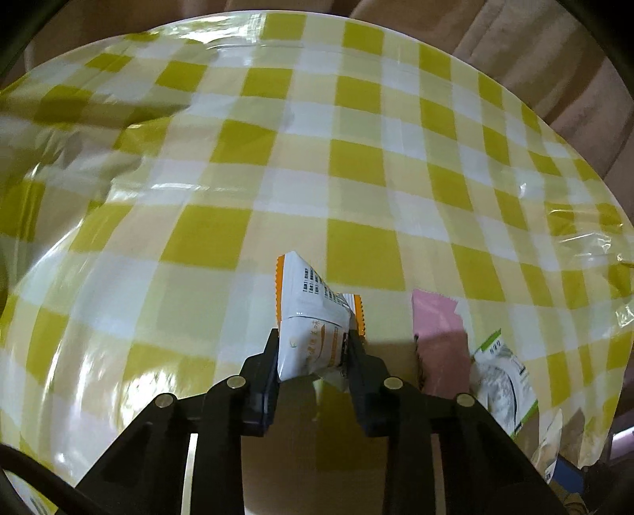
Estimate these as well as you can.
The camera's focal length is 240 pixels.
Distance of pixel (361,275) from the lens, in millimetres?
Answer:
The camera is 153 mm from pixel (361,275).
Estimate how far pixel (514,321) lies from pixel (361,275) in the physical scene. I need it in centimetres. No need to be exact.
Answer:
15 cm
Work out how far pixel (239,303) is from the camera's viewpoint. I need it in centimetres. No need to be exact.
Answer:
About 13 cm.
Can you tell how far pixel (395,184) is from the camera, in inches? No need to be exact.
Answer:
Around 8 in.
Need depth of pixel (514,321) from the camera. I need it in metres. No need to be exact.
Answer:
Roughly 0.15 m.
